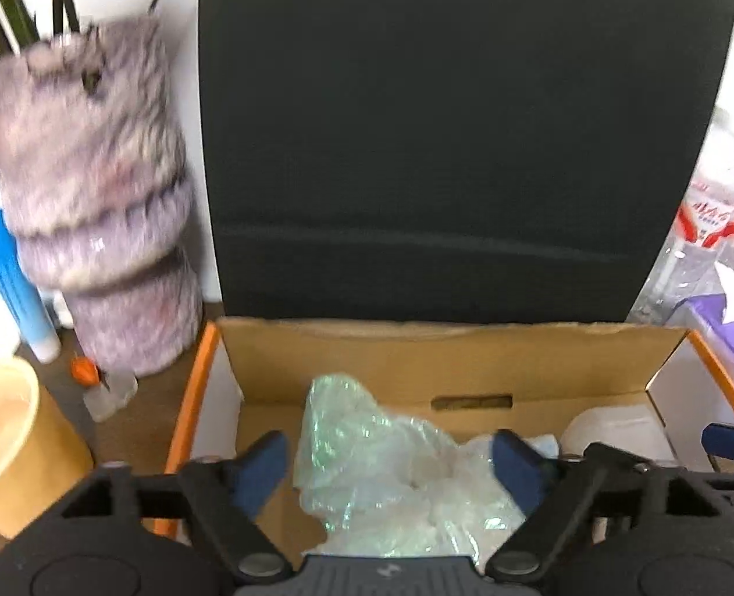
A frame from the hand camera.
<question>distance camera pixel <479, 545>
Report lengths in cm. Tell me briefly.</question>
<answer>Relative to the camera, pixel <479, 545> sits at a depth of 17.4 cm.</answer>
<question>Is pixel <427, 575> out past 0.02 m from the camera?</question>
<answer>yes</answer>
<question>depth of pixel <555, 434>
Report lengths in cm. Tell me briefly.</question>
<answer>Pixel <555, 434> lies at roughly 26.7 cm from the camera.</answer>
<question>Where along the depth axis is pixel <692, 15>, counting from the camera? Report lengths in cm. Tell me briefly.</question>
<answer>Relative to the camera, pixel <692, 15> sits at a depth of 13.0 cm.</answer>
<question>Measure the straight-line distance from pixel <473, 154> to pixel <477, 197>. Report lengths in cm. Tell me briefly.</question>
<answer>The 3D distance between pixel <473, 154> and pixel <477, 197> comes to 2.3 cm.</answer>
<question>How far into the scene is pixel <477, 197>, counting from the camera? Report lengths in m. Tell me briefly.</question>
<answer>The distance from the camera to pixel <477, 197> is 0.203 m.</answer>
